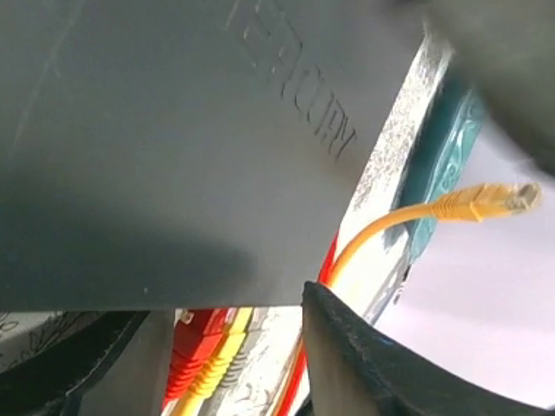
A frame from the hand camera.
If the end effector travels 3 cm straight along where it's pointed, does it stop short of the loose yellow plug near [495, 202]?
yes
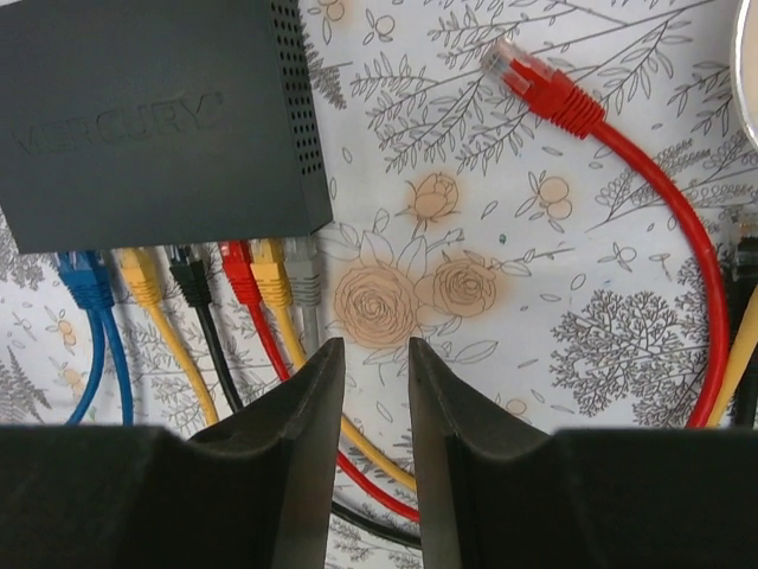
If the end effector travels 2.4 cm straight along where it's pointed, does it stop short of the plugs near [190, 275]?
yes
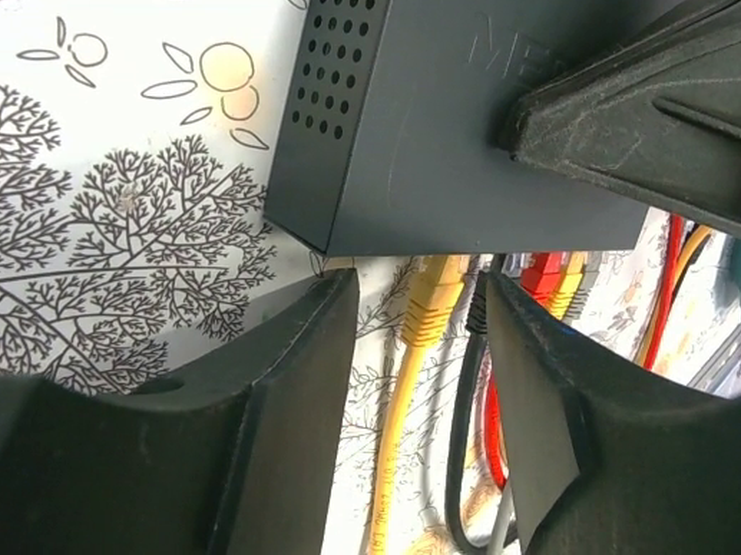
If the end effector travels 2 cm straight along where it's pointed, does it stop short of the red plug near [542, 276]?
yes
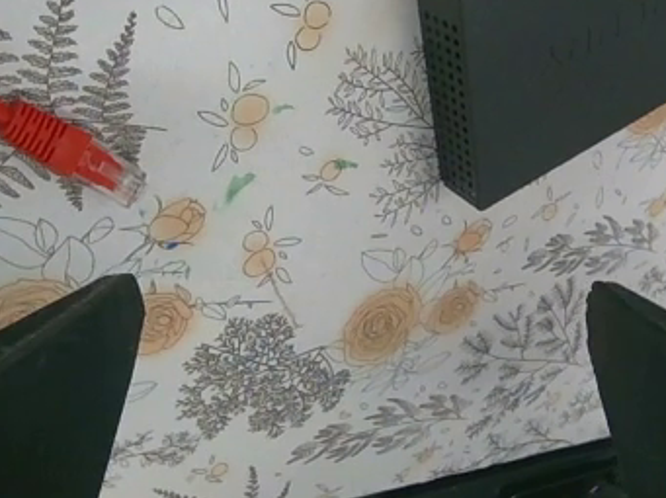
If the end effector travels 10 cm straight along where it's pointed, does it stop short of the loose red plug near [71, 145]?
no
